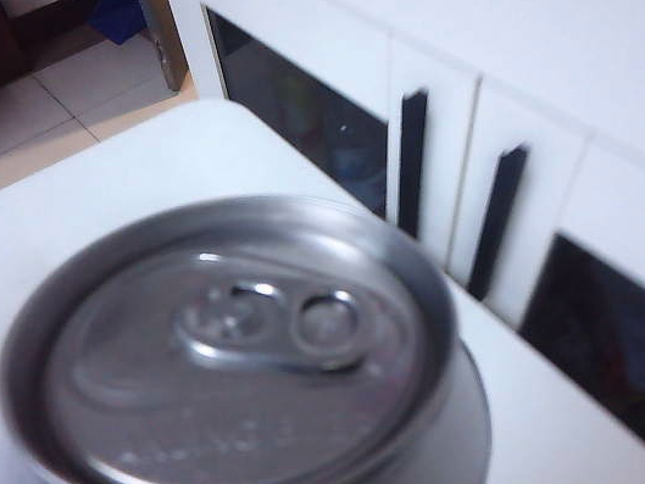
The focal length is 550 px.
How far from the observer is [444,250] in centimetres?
43.7

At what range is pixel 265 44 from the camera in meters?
0.49

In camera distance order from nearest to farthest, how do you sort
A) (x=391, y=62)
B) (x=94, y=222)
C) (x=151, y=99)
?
(x=391, y=62) < (x=94, y=222) < (x=151, y=99)

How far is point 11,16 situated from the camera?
197.0 cm

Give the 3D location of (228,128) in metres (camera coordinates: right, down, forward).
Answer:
(-0.082, -0.099, 0.488)

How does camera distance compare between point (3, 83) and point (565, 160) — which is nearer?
point (565, 160)

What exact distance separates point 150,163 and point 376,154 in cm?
18.7

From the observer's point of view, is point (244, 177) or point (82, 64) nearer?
point (244, 177)

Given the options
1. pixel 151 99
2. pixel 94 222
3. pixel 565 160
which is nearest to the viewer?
pixel 565 160

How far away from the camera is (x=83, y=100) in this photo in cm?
187.5

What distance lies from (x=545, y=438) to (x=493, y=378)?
41mm

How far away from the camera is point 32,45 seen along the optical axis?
2071mm

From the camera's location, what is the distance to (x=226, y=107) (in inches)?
19.98

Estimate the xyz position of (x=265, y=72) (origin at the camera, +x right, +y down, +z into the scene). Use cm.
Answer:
(-5.3, -15.7, 51.9)

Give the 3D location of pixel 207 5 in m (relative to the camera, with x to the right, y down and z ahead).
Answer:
(-0.109, -0.224, 0.533)

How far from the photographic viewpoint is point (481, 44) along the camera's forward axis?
299 mm

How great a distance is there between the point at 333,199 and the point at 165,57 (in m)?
1.58

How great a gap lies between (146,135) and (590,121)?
0.36 meters

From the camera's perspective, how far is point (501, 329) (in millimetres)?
343

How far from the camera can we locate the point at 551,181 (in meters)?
0.31

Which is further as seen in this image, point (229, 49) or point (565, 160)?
point (229, 49)

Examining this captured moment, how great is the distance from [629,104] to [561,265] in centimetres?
12.0

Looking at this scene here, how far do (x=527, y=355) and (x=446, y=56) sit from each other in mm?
182
